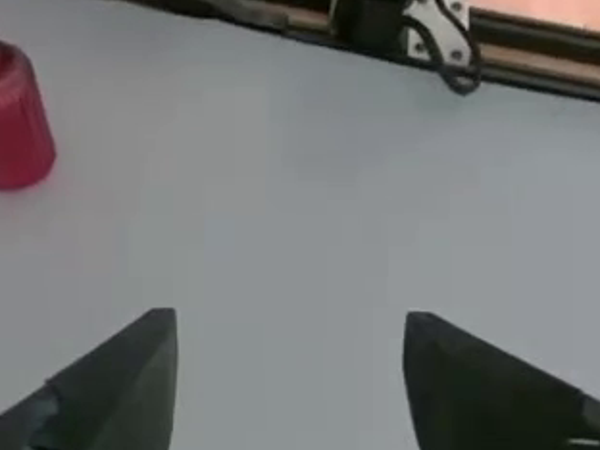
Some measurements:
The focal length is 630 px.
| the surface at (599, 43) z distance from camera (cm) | 54.8 |
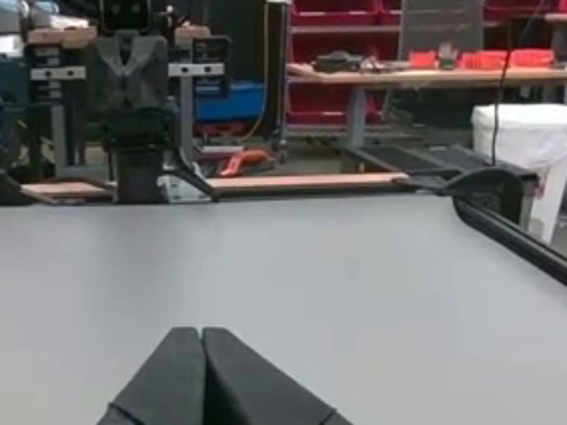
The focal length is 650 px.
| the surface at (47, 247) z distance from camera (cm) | 63.3 |
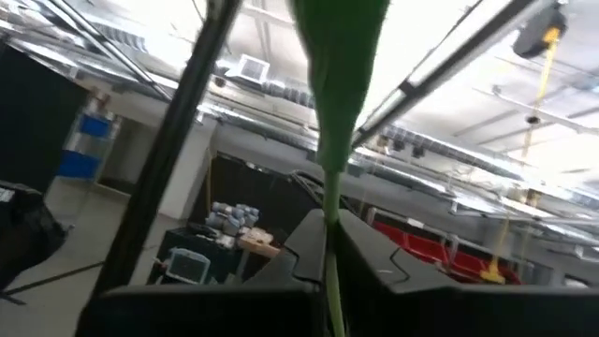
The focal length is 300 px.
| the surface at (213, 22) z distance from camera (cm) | 46.8 |
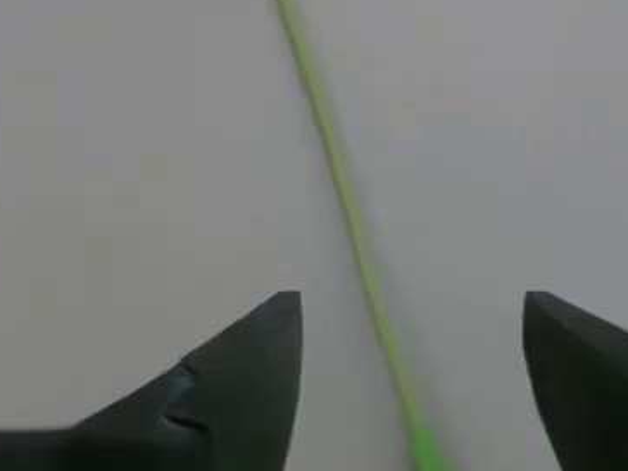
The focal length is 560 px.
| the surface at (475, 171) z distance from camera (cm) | 22.7 |
